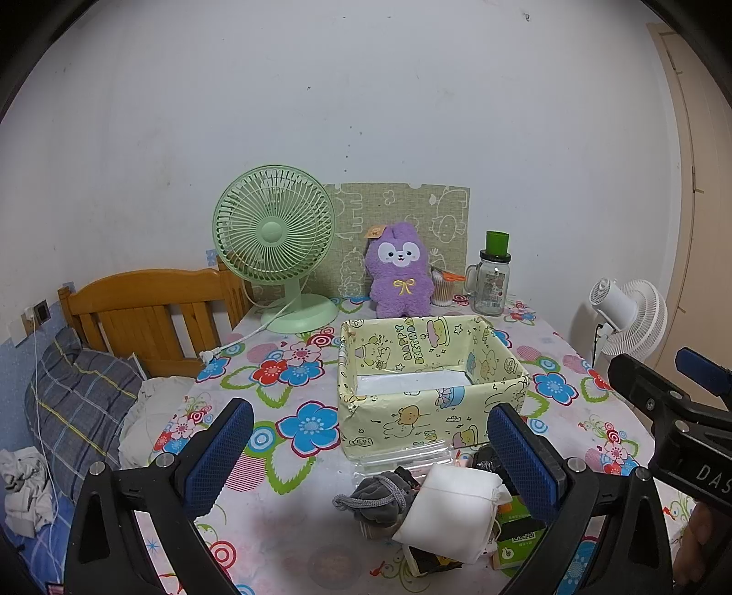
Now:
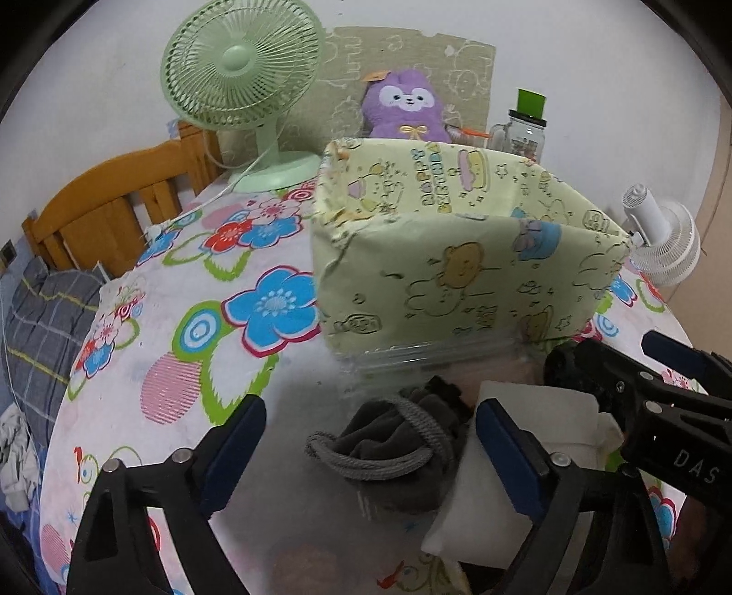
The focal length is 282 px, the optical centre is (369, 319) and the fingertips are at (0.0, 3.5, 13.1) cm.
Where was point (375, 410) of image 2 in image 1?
[369, 481]
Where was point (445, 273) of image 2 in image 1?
[401, 419]
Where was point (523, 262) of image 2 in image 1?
[444, 408]
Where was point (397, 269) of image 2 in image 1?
[378, 419]
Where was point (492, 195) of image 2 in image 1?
[452, 347]
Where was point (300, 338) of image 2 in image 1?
[328, 448]
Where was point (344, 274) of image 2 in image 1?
[354, 421]
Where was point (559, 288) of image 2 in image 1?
[474, 416]
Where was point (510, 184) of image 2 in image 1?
[466, 336]
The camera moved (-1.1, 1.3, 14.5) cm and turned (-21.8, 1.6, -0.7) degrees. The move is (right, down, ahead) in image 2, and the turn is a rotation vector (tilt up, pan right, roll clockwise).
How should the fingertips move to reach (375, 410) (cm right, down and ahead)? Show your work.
Same point in image 1: (369, 481)
Lens distortion: too large to triangulate
Depth ≈ 11.8 cm
Right of the camera = (x - centre x) · depth / focal length = (375 - 369) · 11.8 / 282 = 0.3 cm
Down from the camera = (y - centre y) · depth / focal length = (410 - 319) · 11.8 / 282 = 3.8 cm
From the fingertips = (right, down, depth) - fingertips = (0.3, 3.8, 11.8) - (0.0, 3.5, 13.1) = (0.3, 0.3, -1.3) cm
Between the fingers? yes
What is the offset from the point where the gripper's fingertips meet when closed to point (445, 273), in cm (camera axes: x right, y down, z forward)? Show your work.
Same point in image 1: (401, 419)
Lens distortion: small
With the camera's turn undone = (401, 419) rotated by (21.8, -1.6, 0.7) degrees = (391, 308)
Shift in x = 391 - 445 = -54 px
Pixels from centre = 391 - 369 = 22 px
Depth = (focal length · move right - pixels from centre · move ahead) / shift = (282 · (-1.1) - 22 · 14.5) / (-54) = (-310.2 - 319) / (-54) = -629.2 / (-54) = 11.7 cm
Right of the camera ≈ 3.3 cm
Down from the camera ≈ -2.0 cm
From the fingertips = (right, down, depth) - fingertips = (3.3, -2.0, 11.7) - (0.0, 3.5, 13.1) = (3.3, -5.5, -1.4) cm
Between the fingers? no
